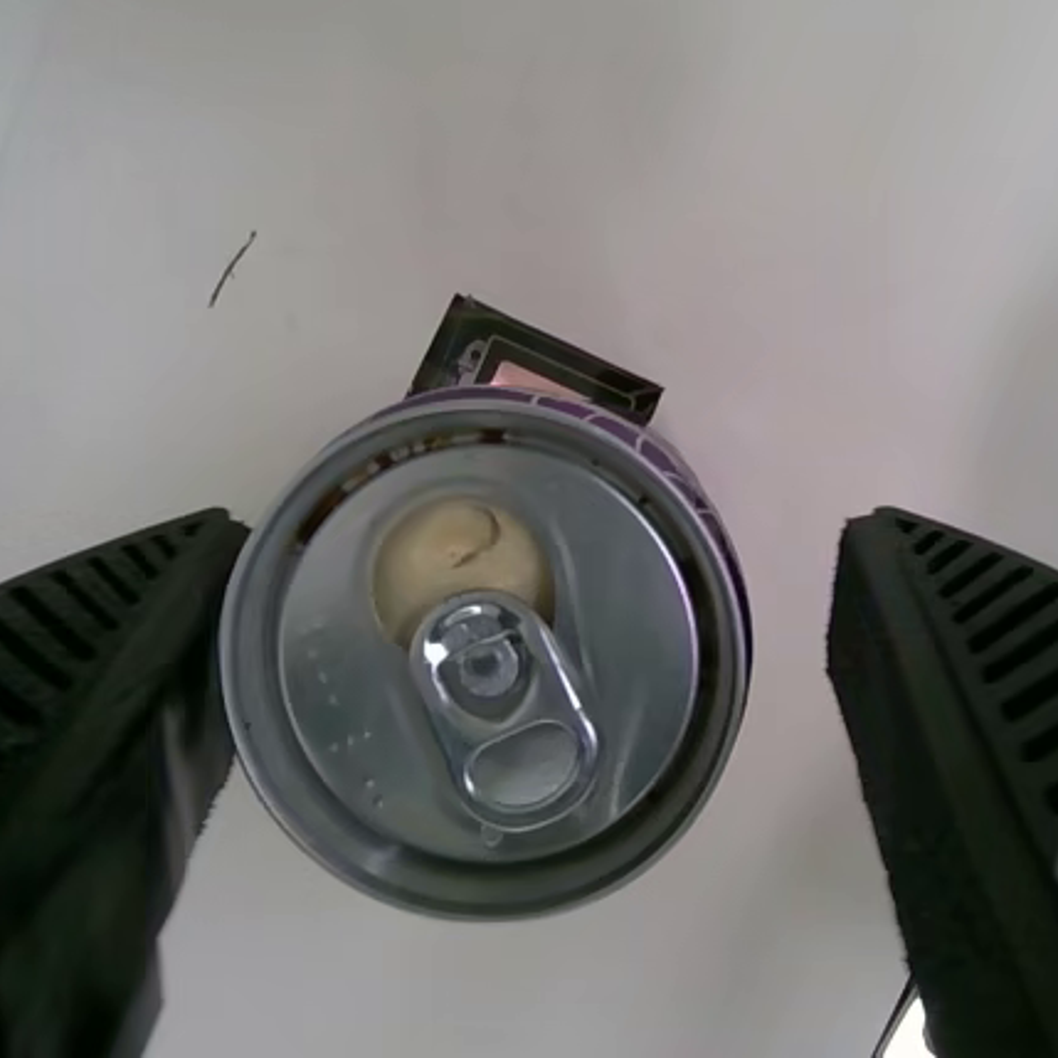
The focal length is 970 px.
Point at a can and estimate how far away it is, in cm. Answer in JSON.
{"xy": [484, 625], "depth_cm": 10.2}
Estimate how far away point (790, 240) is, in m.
0.24
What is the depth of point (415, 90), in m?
0.24
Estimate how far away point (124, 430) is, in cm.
25.1
